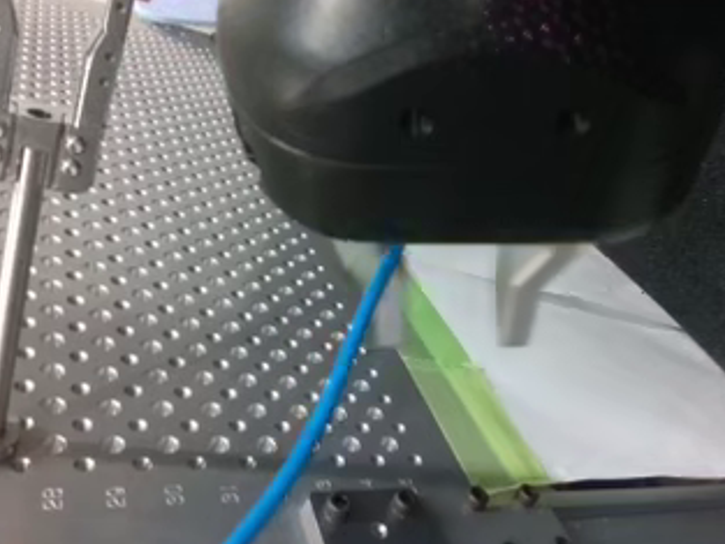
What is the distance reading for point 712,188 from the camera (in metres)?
0.653

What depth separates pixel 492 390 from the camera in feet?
1.295

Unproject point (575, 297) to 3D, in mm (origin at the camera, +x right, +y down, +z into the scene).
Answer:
(178, 21, 581)

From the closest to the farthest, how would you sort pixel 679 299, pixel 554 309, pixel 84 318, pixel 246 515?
pixel 246 515 < pixel 84 318 < pixel 554 309 < pixel 679 299

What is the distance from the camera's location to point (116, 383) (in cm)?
29.6

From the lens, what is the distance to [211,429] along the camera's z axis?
0.292 metres

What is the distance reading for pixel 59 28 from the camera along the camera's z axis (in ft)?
2.127

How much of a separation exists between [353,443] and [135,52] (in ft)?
1.622

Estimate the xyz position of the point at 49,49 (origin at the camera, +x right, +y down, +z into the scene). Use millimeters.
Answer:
(-253, -180, 595)

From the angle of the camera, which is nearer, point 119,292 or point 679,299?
point 119,292

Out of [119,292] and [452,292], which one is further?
[452,292]

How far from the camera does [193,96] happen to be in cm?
62.6

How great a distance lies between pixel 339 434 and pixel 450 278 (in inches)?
8.51

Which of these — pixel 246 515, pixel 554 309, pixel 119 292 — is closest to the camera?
pixel 246 515

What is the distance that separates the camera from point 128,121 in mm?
529

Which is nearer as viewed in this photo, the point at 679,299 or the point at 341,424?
the point at 341,424

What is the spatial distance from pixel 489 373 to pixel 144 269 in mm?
201

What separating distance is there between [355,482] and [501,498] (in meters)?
0.073

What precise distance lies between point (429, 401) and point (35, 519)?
0.631ft

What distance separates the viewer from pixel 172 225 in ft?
1.389

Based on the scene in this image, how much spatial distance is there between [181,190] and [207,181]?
0.092 feet

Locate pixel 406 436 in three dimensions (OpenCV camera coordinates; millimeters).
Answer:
(21, 78, 332)

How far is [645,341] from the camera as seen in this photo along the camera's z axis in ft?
1.834
